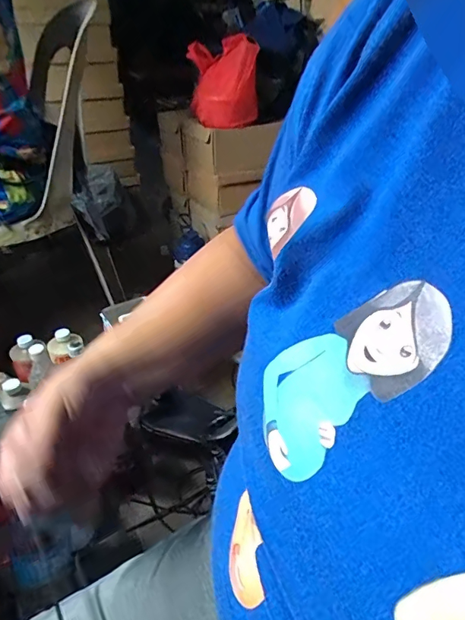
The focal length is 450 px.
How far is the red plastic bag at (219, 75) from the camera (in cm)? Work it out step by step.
Edges: (232, 35), (231, 129)
Physical span ~ 22.0 cm
Span in the image = sqrt((232 - 231)**2 + (129 - 35)**2) = 94 px
Distance from the camera = focal length * physical span / span in the image = 450 * 22.0 / 94 = 105.3 cm
